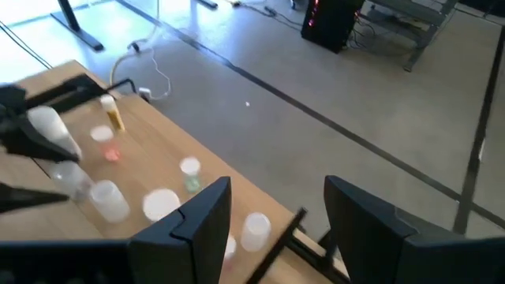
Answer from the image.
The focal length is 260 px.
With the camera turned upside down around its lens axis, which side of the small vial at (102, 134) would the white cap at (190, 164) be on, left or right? Left
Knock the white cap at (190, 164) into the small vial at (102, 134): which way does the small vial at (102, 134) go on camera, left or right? Left
